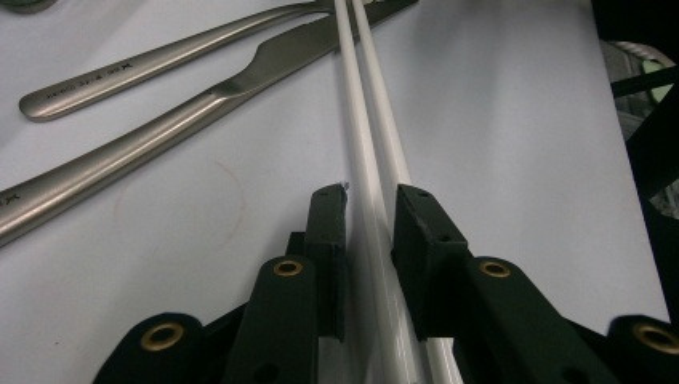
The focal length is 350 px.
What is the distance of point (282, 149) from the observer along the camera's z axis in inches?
5.05

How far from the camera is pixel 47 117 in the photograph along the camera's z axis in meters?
0.12

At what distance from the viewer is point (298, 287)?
62 millimetres

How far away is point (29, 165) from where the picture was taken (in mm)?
112

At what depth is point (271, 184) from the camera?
0.12 m

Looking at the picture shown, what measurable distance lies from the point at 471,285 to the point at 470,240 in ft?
0.19

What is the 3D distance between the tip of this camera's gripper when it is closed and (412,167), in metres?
0.03

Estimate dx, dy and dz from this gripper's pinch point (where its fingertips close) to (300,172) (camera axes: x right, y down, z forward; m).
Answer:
(-0.024, -0.015, 0.011)

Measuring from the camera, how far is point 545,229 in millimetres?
128

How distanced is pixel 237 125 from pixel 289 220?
0.142 ft

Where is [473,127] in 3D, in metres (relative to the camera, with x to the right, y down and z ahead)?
(0.057, -0.028, 0.147)

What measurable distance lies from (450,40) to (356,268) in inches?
5.33

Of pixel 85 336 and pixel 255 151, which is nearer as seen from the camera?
pixel 85 336

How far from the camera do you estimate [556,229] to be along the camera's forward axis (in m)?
0.13

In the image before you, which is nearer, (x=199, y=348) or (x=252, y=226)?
(x=199, y=348)

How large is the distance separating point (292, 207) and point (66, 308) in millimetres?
68

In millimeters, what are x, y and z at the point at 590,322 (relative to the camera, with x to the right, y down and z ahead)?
(78, 41, 107)

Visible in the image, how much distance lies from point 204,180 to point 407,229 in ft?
0.24

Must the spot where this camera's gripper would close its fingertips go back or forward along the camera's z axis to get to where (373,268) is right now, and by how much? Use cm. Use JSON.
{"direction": "back", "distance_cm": 2.0}

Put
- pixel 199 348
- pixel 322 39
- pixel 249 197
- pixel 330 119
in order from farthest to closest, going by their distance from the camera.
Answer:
pixel 322 39 > pixel 330 119 > pixel 249 197 > pixel 199 348

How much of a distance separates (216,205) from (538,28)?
0.19 meters

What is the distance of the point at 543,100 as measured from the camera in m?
0.16

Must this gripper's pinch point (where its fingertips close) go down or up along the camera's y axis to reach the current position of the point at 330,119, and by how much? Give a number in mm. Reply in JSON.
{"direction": "up", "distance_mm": 36}

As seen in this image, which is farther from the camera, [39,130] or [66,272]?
[39,130]

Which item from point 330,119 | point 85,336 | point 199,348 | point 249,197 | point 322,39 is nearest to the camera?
point 199,348

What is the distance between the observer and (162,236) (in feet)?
0.35

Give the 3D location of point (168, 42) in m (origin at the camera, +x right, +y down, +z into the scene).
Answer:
(-0.073, -0.064, 0.147)
